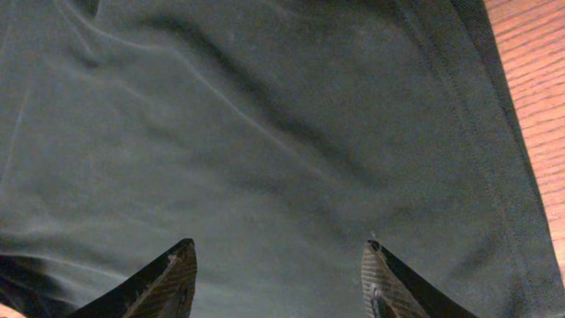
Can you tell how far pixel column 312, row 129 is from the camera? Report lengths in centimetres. Roughly 17.8 centimetres.
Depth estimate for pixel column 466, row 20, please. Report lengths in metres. It's roughly 0.135 metres from the lens.
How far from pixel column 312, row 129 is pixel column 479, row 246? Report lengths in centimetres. Straight line: 12.6 centimetres.
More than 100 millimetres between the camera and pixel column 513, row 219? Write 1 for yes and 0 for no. 1
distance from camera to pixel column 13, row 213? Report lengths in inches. It's roughly 12.6 inches from the lens.
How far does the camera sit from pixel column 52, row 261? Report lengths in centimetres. Pixel column 52, row 261 sits about 33.4 centimetres away.
